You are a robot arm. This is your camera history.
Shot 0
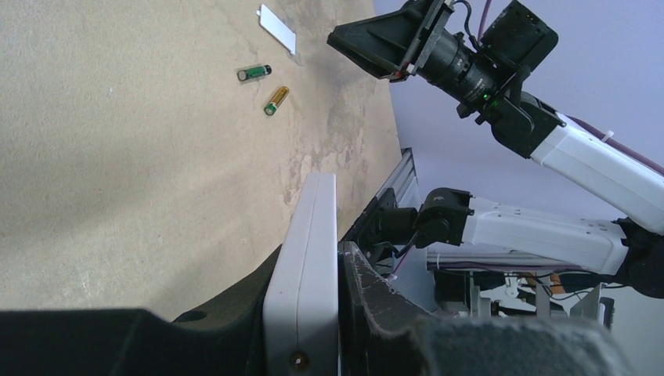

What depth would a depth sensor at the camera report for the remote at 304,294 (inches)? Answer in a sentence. The estimated depth of the remote at 304,294 from the camera is 3 inches.
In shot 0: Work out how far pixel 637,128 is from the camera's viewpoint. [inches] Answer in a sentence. The photo places pixel 637,128 at a depth of 24 inches.
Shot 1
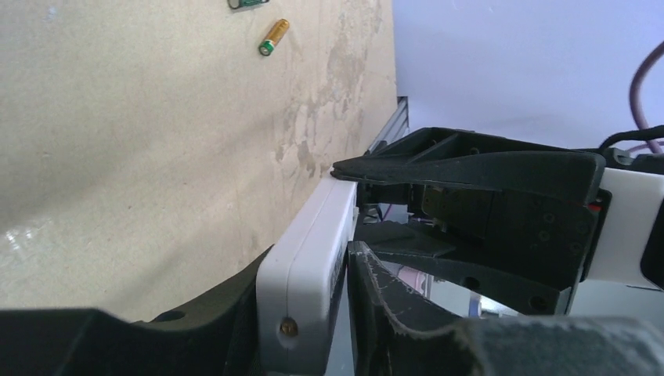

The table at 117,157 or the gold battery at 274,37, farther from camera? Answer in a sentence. Of the table at 117,157 and the gold battery at 274,37, the one sitting further away is the gold battery.
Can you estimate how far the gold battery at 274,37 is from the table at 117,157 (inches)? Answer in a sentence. The table at 117,157 and the gold battery at 274,37 sit about 7 inches from each other.
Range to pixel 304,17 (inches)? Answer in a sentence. The distance from the camera to pixel 304,17 is 13 inches.
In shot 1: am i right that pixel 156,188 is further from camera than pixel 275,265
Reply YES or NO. YES
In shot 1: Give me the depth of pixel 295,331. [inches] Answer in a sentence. The photo places pixel 295,331 at a depth of 4 inches.
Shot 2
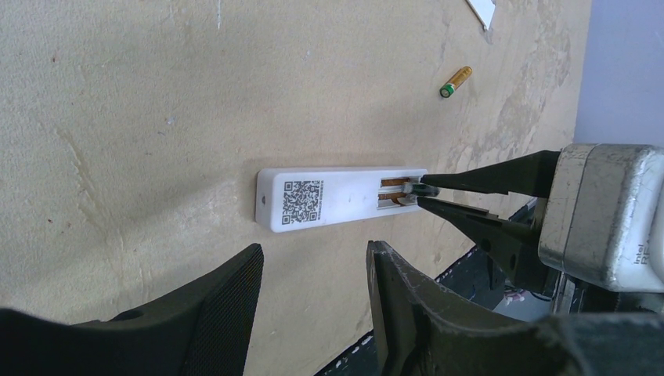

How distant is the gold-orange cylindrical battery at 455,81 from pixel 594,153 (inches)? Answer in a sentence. The estimated distance from the gold-orange cylindrical battery at 455,81 to pixel 594,153 is 7 inches.
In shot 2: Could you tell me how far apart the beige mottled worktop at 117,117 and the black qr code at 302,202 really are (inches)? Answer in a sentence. A string stretched from the beige mottled worktop at 117,117 to the black qr code at 302,202 would measure 4 inches.
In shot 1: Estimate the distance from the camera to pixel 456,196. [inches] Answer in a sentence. The estimated depth of pixel 456,196 from the camera is 8 inches.
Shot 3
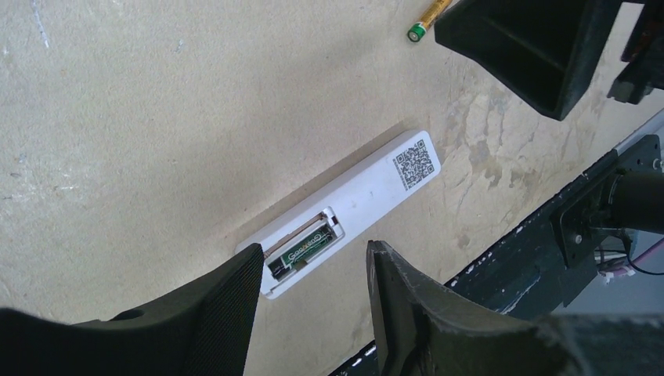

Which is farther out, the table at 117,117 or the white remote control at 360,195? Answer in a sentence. Between the table at 117,117 and the white remote control at 360,195, the more distant from the lens is the white remote control.
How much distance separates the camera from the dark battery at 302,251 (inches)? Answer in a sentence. The camera sees the dark battery at 302,251 at a depth of 8 inches.
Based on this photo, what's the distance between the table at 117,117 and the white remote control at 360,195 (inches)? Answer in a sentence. From the table at 117,117 to the white remote control at 360,195 it is 6 inches.
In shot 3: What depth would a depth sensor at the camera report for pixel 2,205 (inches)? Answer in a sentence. The distance between the lens and pixel 2,205 is 6 inches.
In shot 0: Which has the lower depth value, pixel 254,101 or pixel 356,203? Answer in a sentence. Of pixel 254,101 and pixel 356,203, the shallower in depth is pixel 254,101.
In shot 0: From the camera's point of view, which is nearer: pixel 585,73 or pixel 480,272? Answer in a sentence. Between pixel 585,73 and pixel 480,272, the one more in the foreground is pixel 585,73.
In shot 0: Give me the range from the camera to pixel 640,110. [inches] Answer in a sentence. Seen from the camera, pixel 640,110 lies at a depth of 24 inches.
